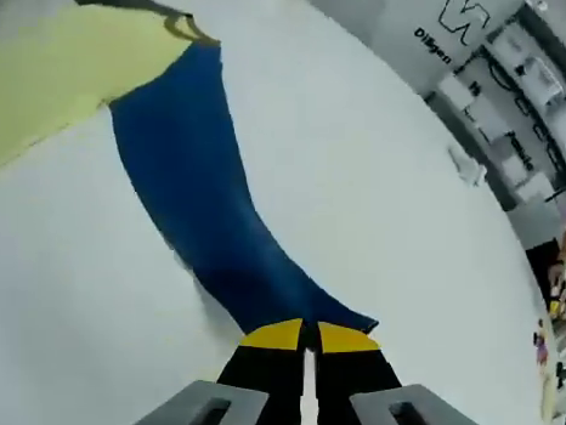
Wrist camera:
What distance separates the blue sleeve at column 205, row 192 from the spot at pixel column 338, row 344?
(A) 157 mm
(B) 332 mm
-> A
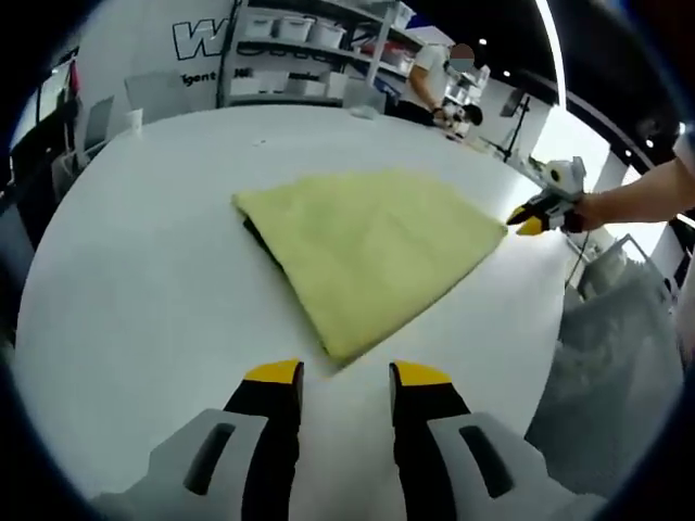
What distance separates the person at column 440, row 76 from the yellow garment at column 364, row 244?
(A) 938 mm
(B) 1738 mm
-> B
